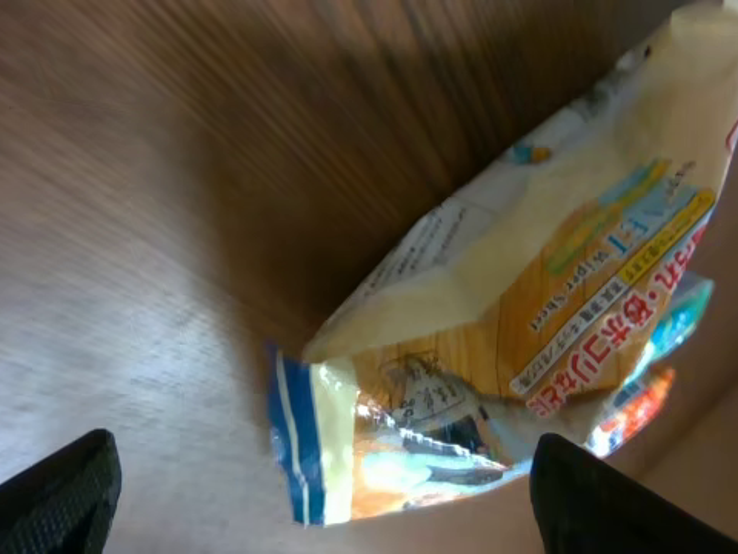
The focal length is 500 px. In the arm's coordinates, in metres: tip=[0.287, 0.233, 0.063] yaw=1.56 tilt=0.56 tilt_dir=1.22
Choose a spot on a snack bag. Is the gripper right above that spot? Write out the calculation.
Snack bag: at (483, 351)
Going straight down, the gripper lands at: (200, 274)
Offset right in the image ~ 0.064 m
Offset up in the image ~ -0.018 m
Image right, in the arm's axes = (cos(yaw), sin(yaw)) = (cos(1.56), sin(1.56)) = (0.011, 1.000)
Image up, in the arm's axes = (-sin(yaw), cos(yaw)) = (-1.000, 0.011)
Move = offset right * image right + offset up * image up = 0.064 * (0.011, 1.000) + (-0.018) * (-1.000, 0.011) = (0.019, 0.064) m
Target = tip + move = (0.287, 0.233) + (0.019, 0.064) = (0.306, 0.297) m
Length of the move = sqrt(0.019**2 + 0.064**2) = 0.067 m
Lined up (within 0.02 m)? 0.067 >= 0.02, so no
